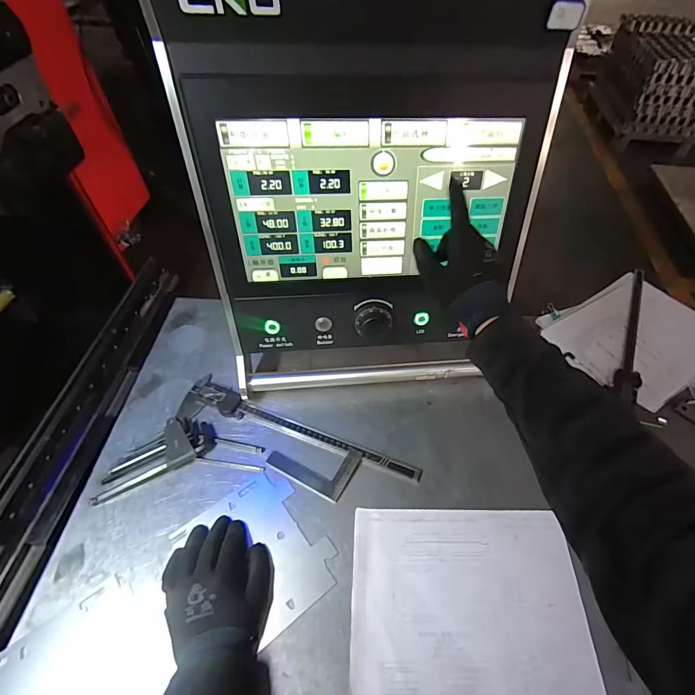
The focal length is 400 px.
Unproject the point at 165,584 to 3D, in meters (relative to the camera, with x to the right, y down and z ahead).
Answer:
(-0.223, 0.294, 0.514)

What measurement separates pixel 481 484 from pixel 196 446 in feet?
1.428

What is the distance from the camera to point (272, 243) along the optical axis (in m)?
0.531

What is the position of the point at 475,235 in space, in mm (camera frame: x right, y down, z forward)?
(147, -127, 448)

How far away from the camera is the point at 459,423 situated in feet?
2.118

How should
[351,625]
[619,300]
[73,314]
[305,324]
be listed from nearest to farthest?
[351,625] < [305,324] < [619,300] < [73,314]

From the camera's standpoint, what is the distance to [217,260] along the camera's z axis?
1.796ft

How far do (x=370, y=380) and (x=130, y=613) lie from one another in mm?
461

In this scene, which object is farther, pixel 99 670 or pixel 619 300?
pixel 619 300

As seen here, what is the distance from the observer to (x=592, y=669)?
1.467 ft

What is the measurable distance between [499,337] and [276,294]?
0.321m

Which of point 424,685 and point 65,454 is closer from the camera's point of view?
point 424,685

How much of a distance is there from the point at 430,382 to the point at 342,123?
0.435 metres

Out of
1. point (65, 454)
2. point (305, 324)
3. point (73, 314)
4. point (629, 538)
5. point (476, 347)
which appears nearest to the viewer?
point (629, 538)

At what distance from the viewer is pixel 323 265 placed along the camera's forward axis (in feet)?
1.816

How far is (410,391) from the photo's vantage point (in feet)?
2.302

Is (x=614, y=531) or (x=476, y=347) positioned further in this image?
(x=476, y=347)

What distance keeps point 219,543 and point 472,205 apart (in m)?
0.546

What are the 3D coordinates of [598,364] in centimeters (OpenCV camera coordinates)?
(45.7, 3.1, 69.2)

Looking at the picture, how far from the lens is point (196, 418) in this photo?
0.672m

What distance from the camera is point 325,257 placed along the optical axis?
1.794 feet

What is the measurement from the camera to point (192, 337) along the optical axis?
31.15 inches

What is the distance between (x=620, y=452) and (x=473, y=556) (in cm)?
29.8
